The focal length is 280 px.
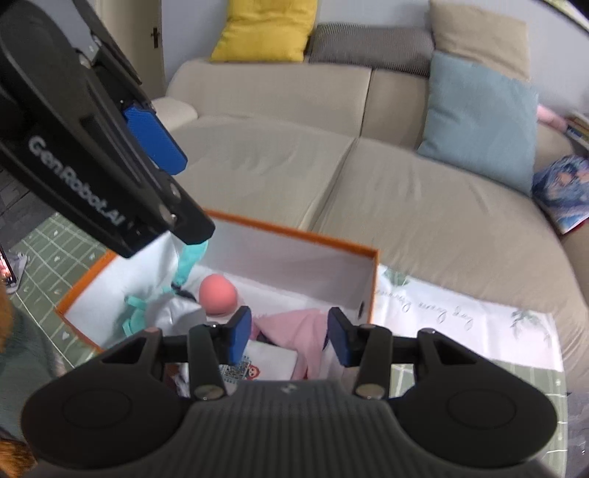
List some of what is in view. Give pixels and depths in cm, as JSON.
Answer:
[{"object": "white printed cloth", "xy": [459, 324], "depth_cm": 33.7}, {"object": "light blue cushion", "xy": [478, 117], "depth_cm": 64.4}, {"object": "finely striped grey cushion", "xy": [372, 48], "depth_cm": 78.8}, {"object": "yellow cushion", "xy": [265, 29], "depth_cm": 85.5}, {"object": "sofa", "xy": [405, 205], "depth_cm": 53.9}, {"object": "crumpled pink cloth", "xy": [302, 327], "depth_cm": 30.3}]

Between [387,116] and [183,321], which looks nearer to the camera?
[183,321]

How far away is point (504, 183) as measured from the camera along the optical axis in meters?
0.67

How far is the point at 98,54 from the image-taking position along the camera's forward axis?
76 millimetres

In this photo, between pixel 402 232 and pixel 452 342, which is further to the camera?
pixel 402 232

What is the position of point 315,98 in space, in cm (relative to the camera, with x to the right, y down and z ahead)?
(9.1, -55.5, 91.5)

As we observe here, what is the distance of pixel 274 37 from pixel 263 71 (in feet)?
0.51

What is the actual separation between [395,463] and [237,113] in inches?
47.00

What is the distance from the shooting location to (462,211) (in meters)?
0.53

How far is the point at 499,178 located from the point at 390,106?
1.474 ft

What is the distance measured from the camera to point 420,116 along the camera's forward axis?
0.80 meters

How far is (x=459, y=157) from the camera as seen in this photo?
27.24 inches

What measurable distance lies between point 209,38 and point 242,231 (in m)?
1.32

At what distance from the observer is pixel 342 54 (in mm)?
830

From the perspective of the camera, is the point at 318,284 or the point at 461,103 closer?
the point at 318,284

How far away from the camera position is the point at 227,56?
94.3 cm

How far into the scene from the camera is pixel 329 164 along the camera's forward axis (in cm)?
68.5

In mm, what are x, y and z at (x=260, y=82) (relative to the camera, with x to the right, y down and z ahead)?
(-122, -660, 955)
